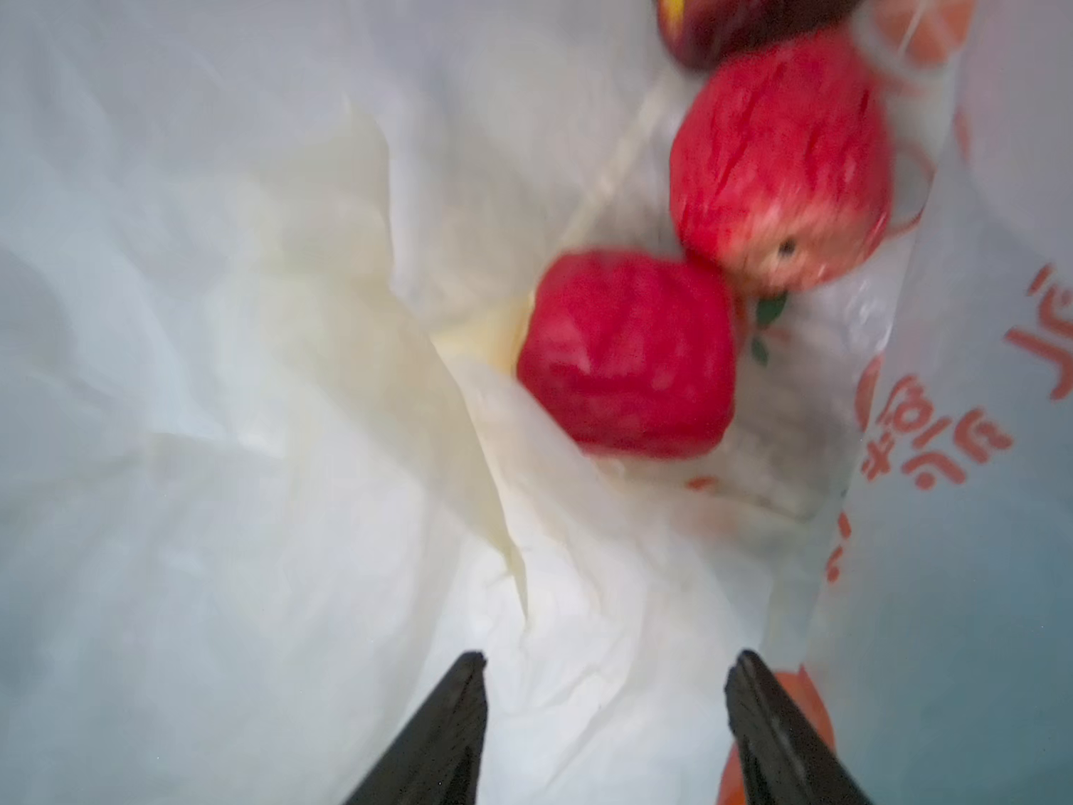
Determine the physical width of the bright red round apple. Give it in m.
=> About 0.063 meters
